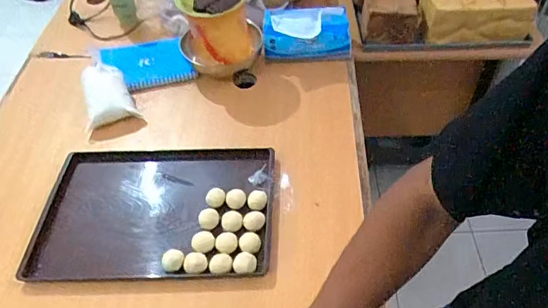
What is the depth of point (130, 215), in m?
0.720
